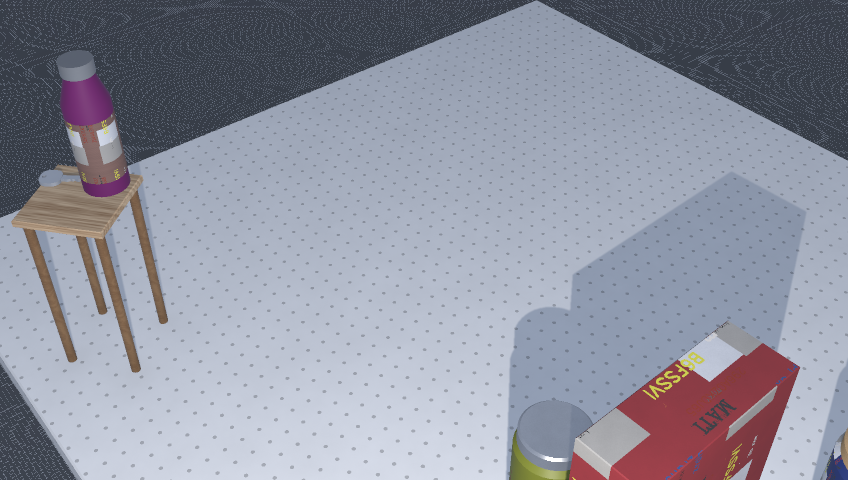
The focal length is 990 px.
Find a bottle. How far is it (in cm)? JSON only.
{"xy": [91, 126], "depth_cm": 86.3}
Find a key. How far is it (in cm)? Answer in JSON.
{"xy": [56, 178], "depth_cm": 92.8}
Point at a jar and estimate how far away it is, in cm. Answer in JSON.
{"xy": [546, 441], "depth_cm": 75.1}
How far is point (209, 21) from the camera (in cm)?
344.1
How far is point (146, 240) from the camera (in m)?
0.978
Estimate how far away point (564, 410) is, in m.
0.774
